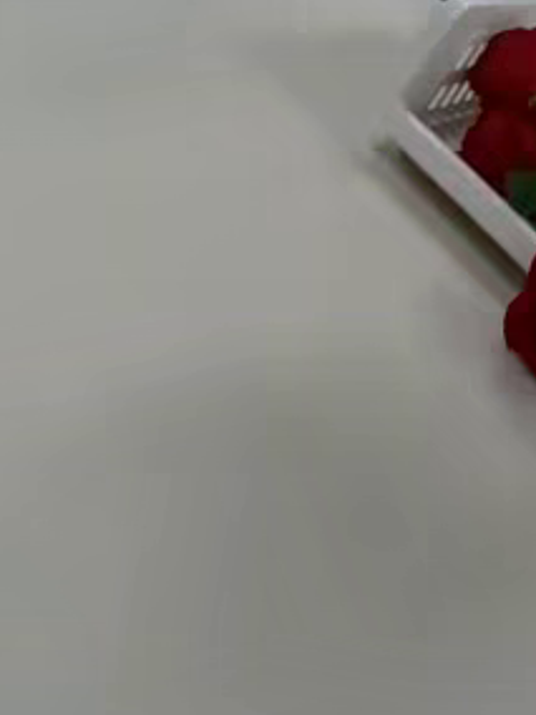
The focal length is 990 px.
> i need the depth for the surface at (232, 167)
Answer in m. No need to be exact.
0.60 m
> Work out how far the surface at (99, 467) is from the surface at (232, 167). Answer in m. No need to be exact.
0.26 m
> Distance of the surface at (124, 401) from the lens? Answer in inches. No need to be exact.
17 in
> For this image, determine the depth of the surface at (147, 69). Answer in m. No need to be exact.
0.63 m
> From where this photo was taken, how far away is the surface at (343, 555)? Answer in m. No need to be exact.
0.44 m
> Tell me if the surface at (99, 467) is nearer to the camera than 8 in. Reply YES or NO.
NO
